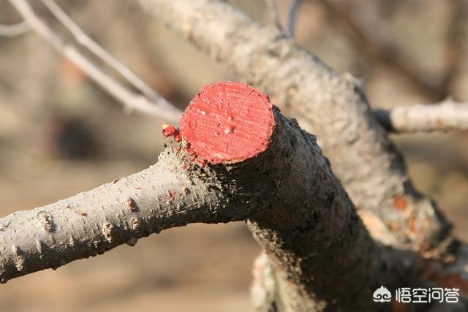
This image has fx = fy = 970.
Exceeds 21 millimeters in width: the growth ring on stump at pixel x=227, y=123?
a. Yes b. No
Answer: a. Yes
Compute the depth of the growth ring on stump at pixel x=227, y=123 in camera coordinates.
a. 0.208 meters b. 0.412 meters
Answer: b. 0.412 meters
